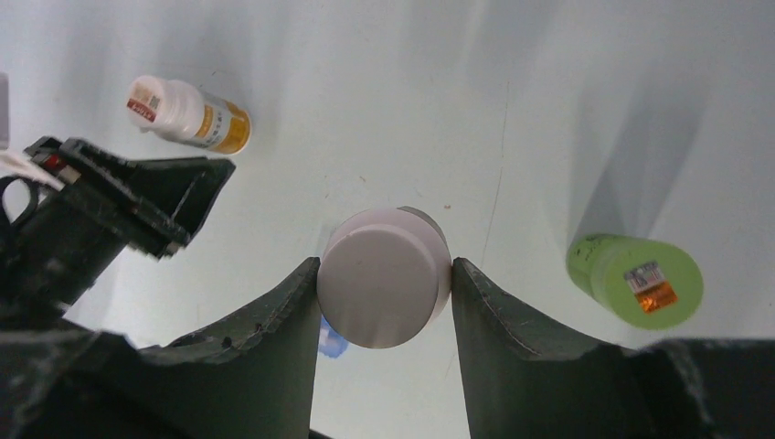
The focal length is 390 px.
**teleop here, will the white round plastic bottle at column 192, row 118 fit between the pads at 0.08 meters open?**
Yes

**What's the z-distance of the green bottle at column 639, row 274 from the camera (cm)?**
Roughly 21.1 centimeters from the viewpoint.

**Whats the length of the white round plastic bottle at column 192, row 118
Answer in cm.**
About 10.3 centimeters, I think.

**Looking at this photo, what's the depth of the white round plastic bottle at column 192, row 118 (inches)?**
It's 12.1 inches away.

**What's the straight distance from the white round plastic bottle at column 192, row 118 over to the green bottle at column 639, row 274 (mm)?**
Just about 325 millimeters.

